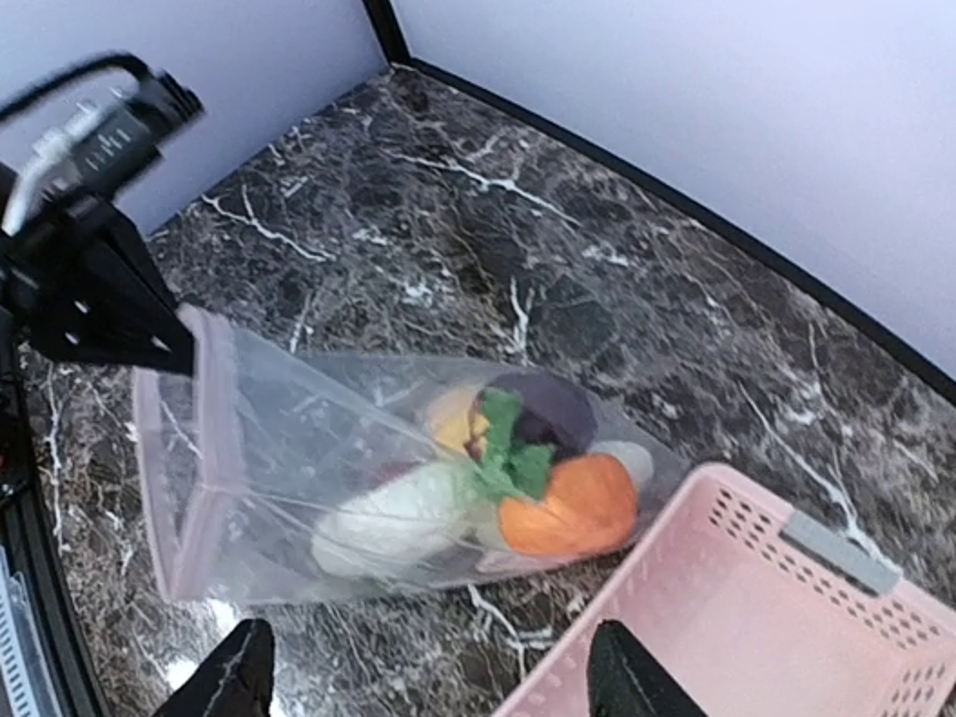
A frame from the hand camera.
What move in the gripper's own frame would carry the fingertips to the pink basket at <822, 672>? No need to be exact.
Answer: Right 26cm, down 24cm and forward 12cm
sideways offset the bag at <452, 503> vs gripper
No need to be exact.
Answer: Right 1cm
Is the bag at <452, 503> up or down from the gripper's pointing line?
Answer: Down
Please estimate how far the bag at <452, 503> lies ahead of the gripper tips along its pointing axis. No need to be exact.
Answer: 20cm
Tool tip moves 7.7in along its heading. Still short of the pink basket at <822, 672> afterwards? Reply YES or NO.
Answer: NO
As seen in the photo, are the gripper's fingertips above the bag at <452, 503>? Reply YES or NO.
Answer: NO
